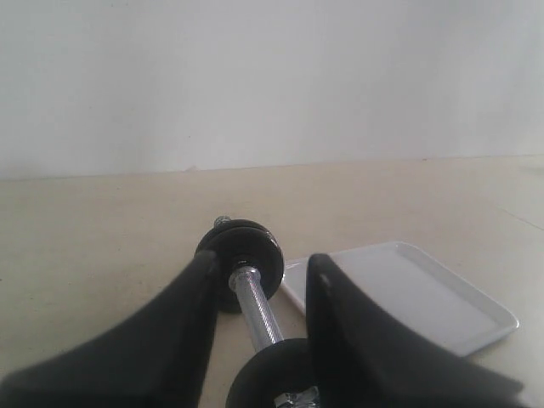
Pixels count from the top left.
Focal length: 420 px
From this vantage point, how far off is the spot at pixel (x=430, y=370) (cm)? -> Roughly 6.7 centimeters
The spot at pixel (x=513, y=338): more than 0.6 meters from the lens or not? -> No
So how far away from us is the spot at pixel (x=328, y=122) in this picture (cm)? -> Roughly 89.6 centimeters
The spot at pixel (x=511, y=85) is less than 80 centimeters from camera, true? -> No
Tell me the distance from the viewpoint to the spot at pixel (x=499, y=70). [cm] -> Roughly 110.5 centimeters
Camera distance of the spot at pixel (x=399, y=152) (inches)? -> Roughly 41.6 inches
